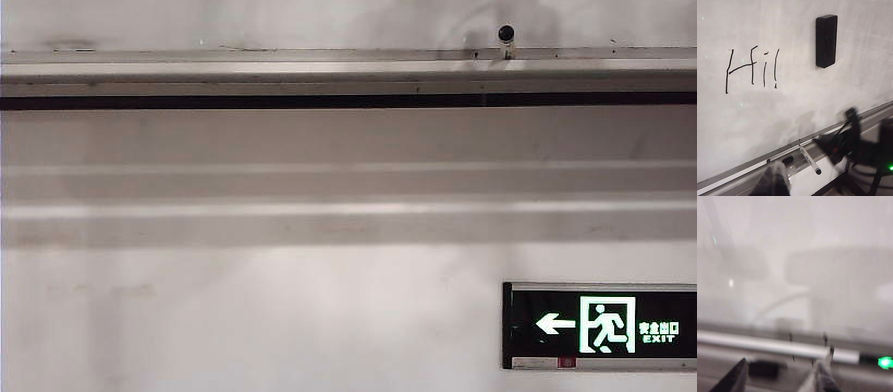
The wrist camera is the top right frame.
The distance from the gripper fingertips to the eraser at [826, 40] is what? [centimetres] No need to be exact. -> Roughly 35 centimetres
